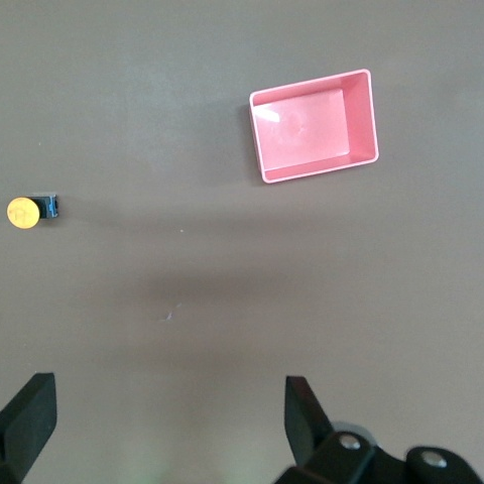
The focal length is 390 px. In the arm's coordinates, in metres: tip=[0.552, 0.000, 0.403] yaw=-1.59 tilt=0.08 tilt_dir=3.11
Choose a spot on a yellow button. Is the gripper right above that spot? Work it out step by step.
Yellow button: at (23, 214)
Spot straight below the gripper: (190, 229)
Gap right in the picture ≈ -0.204 m
Gap up in the picture ≈ 0.034 m
Picture right, in the arm's axes = (cos(yaw), sin(yaw)) = (cos(-1.59), sin(-1.59)) = (-0.019, -1.000)
Picture up, in the arm's axes = (-sin(yaw), cos(yaw)) = (1.000, -0.019)
Move = gap right × picture right + gap up × picture up = -0.204 × (-0.019, -1.000) + 0.034 × (1.000, -0.019) = (0.038, 0.203) m
New position = tip + move = (0.552, 0.000) + (0.038, 0.203) = (0.590, 0.203) m
Distance to move = √(0.038² + 0.203²) = 0.207 m
Lined up (within 0.02 m)? 0.207 ≥ 0.02, so no
